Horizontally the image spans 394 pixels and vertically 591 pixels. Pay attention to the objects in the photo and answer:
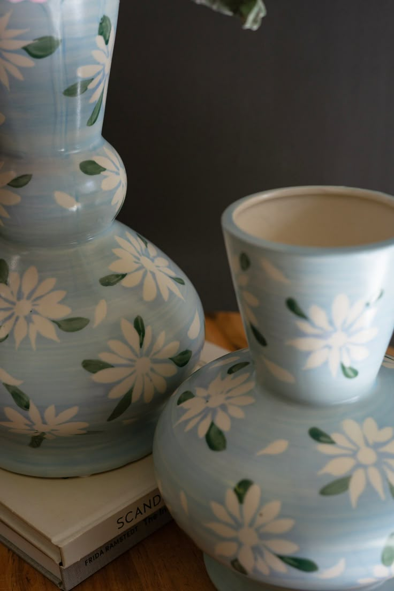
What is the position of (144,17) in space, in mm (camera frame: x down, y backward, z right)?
(-306, -746, -57)

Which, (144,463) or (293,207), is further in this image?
(144,463)

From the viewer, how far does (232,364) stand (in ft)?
1.18

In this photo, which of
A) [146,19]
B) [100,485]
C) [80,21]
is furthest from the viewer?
[146,19]

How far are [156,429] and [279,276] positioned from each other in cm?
12

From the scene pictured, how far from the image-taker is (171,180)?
2.81ft

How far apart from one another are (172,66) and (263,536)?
616 millimetres

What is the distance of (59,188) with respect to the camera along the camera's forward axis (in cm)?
38

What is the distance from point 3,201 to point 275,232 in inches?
6.0

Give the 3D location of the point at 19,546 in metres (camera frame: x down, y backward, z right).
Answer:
(0.15, -0.41, -0.11)

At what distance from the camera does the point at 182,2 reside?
734 millimetres

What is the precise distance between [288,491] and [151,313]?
15 centimetres

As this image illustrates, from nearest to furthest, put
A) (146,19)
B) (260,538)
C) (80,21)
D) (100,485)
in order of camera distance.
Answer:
(260,538), (80,21), (100,485), (146,19)

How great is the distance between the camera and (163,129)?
0.82 meters

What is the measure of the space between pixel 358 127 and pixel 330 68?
0.28 feet

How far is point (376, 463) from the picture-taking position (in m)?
0.29

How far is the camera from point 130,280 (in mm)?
399

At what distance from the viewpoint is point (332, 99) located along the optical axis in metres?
0.82

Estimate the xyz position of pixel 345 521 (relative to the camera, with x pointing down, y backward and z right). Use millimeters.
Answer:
(93, -280, 61)

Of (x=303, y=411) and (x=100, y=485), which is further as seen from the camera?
(x=100, y=485)

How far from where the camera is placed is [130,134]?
2.68ft

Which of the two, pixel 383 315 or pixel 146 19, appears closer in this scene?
pixel 383 315

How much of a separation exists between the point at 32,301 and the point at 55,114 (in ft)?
0.34
